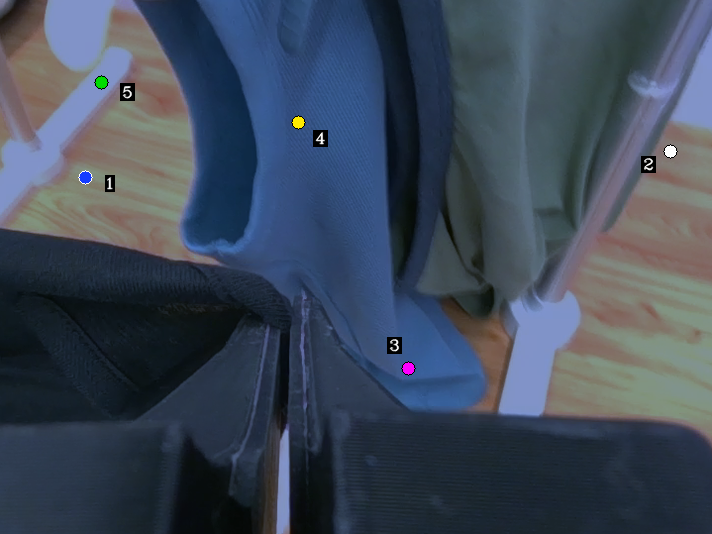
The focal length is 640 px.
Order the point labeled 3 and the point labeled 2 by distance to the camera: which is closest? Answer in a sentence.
The nearer to the camera, of the point labeled 3 and the point labeled 2, is the point labeled 3.

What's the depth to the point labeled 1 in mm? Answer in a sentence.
The z-distance from the camera to the point labeled 1 is 645 millimeters.

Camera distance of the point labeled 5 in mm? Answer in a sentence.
Judging by eye, the point labeled 5 is 709 millimeters from the camera.

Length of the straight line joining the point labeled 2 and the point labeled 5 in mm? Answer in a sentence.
The distance separating the point labeled 2 and the point labeled 5 is roughly 634 millimeters.

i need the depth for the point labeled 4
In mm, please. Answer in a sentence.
The camera is separated from the point labeled 4 by 275 millimeters.

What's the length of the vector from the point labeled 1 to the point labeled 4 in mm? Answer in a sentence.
The Euclidean distance from the point labeled 1 to the point labeled 4 measures 454 millimeters.

